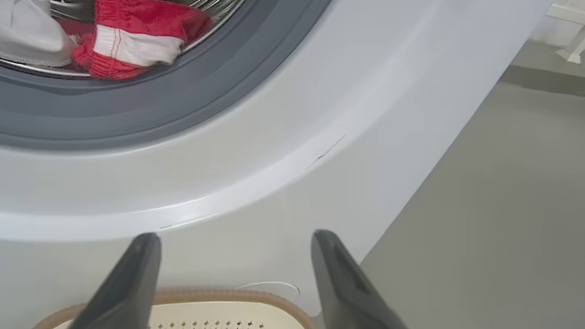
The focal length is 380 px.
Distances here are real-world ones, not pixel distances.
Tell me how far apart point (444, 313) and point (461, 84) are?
0.449 m

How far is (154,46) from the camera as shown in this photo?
0.881 feet

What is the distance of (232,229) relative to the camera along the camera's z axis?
1.052 ft

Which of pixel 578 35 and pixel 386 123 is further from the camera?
pixel 578 35

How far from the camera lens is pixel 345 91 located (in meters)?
0.269

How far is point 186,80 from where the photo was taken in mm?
246

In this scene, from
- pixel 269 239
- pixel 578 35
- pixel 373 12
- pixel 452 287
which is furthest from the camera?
pixel 578 35

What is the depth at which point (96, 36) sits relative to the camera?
10.27 inches

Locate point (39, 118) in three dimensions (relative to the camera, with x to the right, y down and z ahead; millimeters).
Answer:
(-162, -30, 224)

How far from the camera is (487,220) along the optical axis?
80.0cm

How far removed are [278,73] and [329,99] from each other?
43mm

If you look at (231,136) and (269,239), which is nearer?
(231,136)

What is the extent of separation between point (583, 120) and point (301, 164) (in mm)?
1343

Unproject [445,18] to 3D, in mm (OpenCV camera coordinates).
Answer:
(89, -86, 241)

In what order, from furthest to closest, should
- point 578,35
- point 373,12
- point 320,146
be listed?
point 578,35 > point 320,146 > point 373,12

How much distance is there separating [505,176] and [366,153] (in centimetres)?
76.2

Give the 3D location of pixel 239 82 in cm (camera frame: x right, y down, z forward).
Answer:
(-3.3, -5.2, 24.0)

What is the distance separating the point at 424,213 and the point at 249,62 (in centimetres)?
61.5

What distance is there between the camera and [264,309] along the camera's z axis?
387 millimetres

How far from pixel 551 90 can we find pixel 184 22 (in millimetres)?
1451

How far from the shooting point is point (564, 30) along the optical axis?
58.47 inches

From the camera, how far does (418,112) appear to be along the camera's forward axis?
28.0cm
